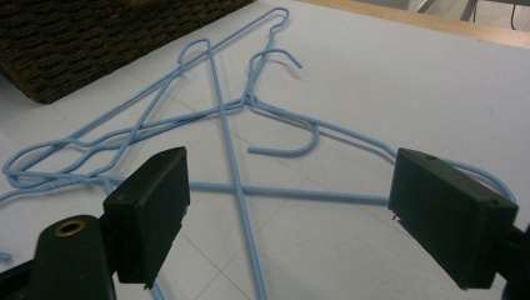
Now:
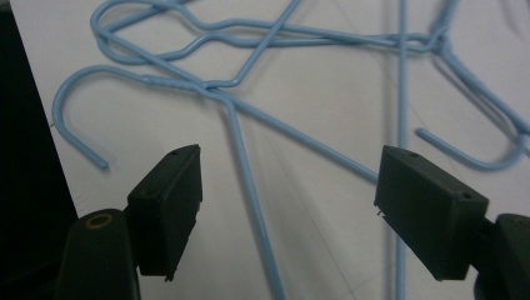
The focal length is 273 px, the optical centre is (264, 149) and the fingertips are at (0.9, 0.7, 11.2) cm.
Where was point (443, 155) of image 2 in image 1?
[270, 158]
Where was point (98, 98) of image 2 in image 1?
[6, 215]
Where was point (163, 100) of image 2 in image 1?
[59, 198]
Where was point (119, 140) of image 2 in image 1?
[23, 237]
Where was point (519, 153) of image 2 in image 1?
[317, 135]
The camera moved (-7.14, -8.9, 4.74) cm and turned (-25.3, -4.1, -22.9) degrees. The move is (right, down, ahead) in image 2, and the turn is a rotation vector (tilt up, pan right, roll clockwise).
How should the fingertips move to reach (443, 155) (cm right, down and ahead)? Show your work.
In image 1: (270, 158)
Lens distortion: small
With the camera's turn undone = (270, 158) rotated by (25.3, 4.1, 22.9) degrees = (312, 40)
Disparity in x = 312 - 443 = -131 px
Pixels from centre = 312 - 264 = 48 px
Depth = (focal length · move right - pixels from centre · move ahead) / disparity = (273 · (-7.14) - 48 · 4.74) / (-131) = (-1949.22 - 227.52) / (-131) = -2176.74 / (-131) = 16.6 cm
Right of the camera = (x - centre x) · depth / focal length = (443 - 264) · 16.6 / 273 = 10.9 cm
Down from the camera = (y - centre y) · depth / focal length = (155 - 149) · 16.6 / 273 = 0.4 cm
Offset = (right, down, depth) - fingertips = (10.9, 0.4, 16.6) - (0.9, 0.7, 11.2) = (10.0, -0.3, 5.4) cm
If I closed now, would that point be between the fingertips? no
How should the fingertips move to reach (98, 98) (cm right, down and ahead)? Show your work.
In image 1: (6, 215)
Lens distortion: small
With the camera's turn undone = (6, 215) rotated by (25.3, 4.1, 22.9) degrees = (42, -9)
Disparity in y = -9 - 98 = -107 px
Pixels from centre = -9 - 149 = -158 px
Depth = (focal length · move down - pixels from centre · move ahead) / disparity = (273 · (-8.9) - (-158) · 4.74) / (-107) = (-2429.7 - (-748.92)) / (-107) = -1680.78 / (-107) = 15.7 cm
Right of the camera ≈ -9.7 cm
Down from the camera ≈ -3.0 cm
Offset = (right, down, depth) - fingertips = (-9.7, -3.0, 15.7) - (0.9, 0.7, 11.2) = (-10.6, -3.7, 4.5) cm
If I closed now, would that point be between the fingertips? no
